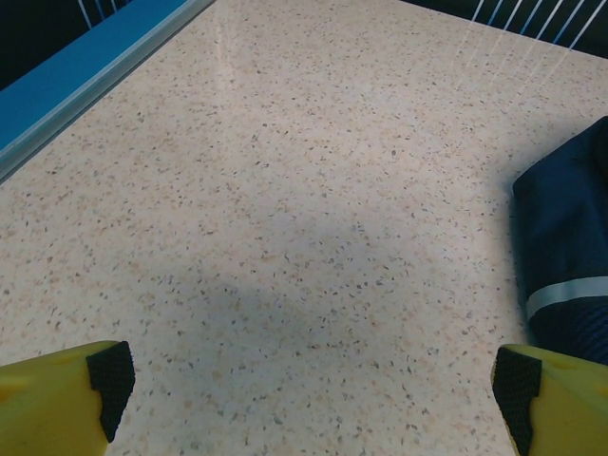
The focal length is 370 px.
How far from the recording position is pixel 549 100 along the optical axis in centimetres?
33.5

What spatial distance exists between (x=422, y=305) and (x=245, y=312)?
9.8cm

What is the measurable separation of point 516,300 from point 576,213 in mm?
59

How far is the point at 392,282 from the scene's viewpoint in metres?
0.21

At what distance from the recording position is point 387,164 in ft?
0.88

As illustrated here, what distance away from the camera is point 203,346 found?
18.5 centimetres

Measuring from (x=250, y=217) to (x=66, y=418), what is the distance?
0.547ft

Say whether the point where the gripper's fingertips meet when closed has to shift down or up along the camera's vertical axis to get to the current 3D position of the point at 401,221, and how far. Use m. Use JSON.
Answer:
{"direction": "up", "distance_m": 0.038}

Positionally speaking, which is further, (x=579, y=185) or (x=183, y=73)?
(x=183, y=73)

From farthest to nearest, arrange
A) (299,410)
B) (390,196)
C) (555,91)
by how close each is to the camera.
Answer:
1. (555,91)
2. (390,196)
3. (299,410)

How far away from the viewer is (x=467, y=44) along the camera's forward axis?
0.38m

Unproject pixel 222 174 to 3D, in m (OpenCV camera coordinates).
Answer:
(-0.055, -0.036, 0.249)

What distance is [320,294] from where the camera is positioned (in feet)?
0.68

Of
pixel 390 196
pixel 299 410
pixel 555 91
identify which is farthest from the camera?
pixel 555 91

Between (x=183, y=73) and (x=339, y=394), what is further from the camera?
(x=183, y=73)

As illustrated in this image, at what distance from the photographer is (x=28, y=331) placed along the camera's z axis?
181mm

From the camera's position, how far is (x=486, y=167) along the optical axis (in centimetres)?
27.6

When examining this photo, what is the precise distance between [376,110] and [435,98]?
6.0 centimetres

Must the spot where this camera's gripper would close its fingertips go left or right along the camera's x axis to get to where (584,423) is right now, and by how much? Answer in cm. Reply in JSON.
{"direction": "right", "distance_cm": 4.7}

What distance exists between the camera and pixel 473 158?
0.28 metres

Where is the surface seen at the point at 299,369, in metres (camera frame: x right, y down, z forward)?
(-0.002, 0.070, 0.183)

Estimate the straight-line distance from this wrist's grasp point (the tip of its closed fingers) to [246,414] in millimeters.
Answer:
96

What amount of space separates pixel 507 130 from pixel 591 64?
17.3cm

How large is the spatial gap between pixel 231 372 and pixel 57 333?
0.292ft

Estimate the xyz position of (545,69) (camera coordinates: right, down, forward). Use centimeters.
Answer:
(24.1, -15.7, 36.4)

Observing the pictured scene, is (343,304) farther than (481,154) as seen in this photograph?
No

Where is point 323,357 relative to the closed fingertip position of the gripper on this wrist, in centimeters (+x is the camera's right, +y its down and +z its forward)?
(0.9, 3.2, 9.4)
